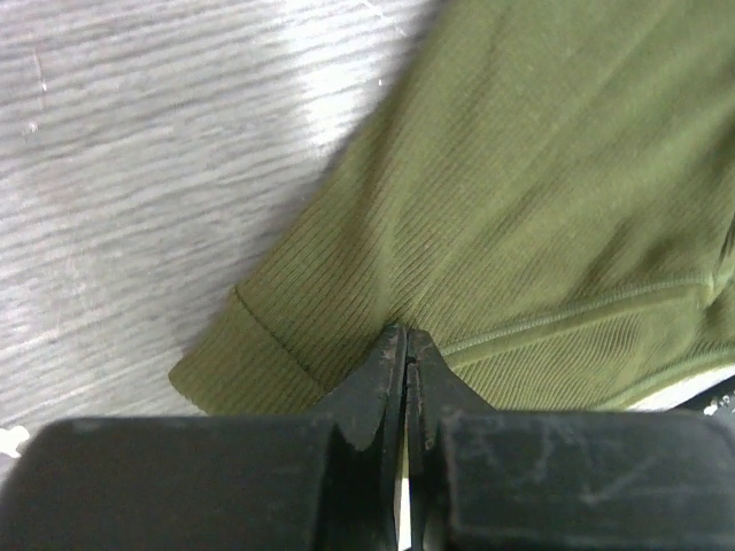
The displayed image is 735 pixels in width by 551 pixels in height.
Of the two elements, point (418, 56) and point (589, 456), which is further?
point (418, 56)

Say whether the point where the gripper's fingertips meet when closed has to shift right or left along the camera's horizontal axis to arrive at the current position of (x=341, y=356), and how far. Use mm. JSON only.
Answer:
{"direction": "left", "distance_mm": 18}

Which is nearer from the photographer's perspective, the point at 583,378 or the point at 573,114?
the point at 573,114

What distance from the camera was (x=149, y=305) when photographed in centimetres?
13.3

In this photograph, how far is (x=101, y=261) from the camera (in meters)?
0.13

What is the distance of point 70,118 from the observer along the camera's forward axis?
0.385ft

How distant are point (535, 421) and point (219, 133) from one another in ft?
0.37

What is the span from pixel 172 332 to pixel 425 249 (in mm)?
73

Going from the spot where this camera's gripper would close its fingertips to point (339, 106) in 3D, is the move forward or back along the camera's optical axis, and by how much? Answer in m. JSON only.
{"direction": "back", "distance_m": 0.018}

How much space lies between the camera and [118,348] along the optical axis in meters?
0.13

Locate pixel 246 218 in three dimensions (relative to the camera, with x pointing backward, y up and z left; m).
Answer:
(-0.133, 0.015, 0.031)

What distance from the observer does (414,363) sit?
0.11 metres

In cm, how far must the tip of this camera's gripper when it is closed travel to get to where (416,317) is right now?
0.7

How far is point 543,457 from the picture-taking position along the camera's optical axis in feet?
0.10

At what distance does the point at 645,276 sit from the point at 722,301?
0.151 feet

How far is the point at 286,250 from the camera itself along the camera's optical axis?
0.446ft

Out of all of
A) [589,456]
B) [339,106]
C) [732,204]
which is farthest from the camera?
[732,204]

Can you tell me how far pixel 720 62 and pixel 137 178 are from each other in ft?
0.59

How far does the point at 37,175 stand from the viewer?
119 millimetres

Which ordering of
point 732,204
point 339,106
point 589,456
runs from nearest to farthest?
1. point 589,456
2. point 339,106
3. point 732,204

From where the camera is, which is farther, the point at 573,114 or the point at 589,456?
the point at 573,114

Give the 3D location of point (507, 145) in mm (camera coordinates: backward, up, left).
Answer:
(-143, 38, -41)

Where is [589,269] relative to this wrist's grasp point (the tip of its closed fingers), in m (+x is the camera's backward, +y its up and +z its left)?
(-0.016, 0.021, -0.065)

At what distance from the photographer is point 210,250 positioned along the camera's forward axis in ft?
0.44

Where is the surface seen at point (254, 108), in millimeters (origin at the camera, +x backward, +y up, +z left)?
(-126, 42, 28)

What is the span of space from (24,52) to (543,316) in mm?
155

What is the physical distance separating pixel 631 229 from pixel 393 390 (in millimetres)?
118
